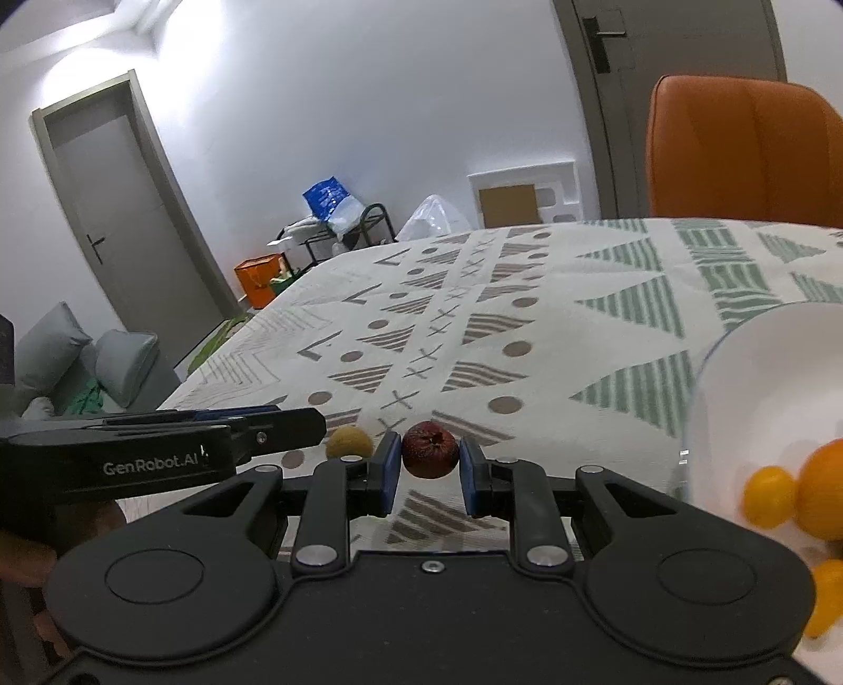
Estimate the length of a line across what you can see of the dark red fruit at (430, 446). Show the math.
Actual size ≈ 1.9 cm
Edge pixels: (430, 421), (430, 479)
Apparent size = 479 − 421 = 58 px
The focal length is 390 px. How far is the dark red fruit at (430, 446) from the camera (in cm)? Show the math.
Depth = focal length × actual size ÷ apparent size = 390 × 1.9 ÷ 58 = 12.8 cm
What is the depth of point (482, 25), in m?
1.125
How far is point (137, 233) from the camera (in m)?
1.918
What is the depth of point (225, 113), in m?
1.777
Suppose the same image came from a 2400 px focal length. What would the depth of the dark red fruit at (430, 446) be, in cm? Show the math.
Depth = focal length × actual size ÷ apparent size = 2400 × 1.9 ÷ 58 = 78.6 cm
